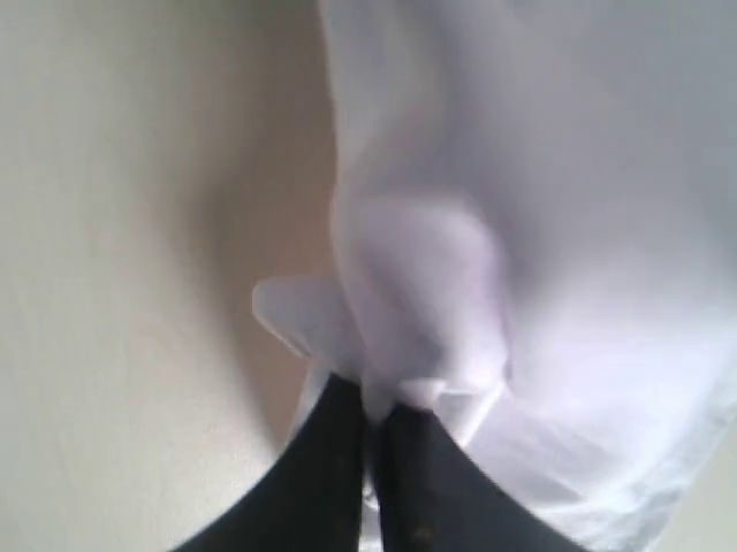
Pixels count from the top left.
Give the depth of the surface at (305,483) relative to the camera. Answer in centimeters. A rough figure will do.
8 centimeters
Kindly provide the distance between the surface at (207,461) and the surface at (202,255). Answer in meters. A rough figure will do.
0.07 meters
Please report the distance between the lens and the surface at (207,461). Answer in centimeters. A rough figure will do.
18 centimeters
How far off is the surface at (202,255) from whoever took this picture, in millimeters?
153 millimeters
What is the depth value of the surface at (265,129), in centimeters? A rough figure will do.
14 centimeters
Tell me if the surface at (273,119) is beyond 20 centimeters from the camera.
no
